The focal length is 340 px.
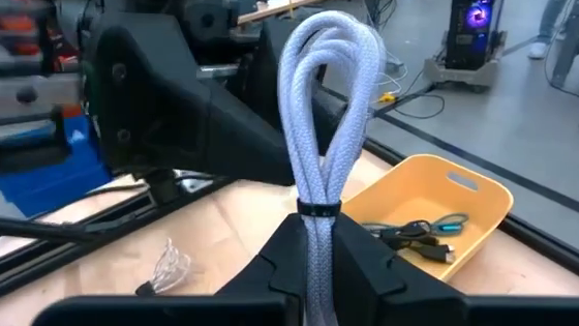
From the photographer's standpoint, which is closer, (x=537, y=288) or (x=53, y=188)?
(x=537, y=288)

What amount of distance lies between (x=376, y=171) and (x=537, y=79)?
264.7 cm

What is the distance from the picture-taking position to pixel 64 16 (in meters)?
0.132

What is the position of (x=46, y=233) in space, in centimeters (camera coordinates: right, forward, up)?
(-37.1, 49.2, -10.7)

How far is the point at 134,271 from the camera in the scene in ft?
1.642

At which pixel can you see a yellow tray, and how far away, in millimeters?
(470, 204), 466 millimeters

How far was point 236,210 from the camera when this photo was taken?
0.576m

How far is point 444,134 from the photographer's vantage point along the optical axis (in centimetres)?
215.6

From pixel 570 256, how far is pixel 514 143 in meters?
1.873

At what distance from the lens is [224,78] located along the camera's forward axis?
168 mm

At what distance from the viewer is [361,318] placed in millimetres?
67

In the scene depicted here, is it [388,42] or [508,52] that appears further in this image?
[388,42]

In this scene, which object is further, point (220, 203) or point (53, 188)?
point (53, 188)

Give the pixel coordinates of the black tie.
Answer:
(317, 210)

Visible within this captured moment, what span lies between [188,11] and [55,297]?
0.524 meters

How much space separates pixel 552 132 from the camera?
2.009 metres

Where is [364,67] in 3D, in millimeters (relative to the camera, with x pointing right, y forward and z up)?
(21, 95, 27)

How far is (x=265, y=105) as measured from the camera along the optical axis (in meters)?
0.163

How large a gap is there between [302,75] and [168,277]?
450 mm
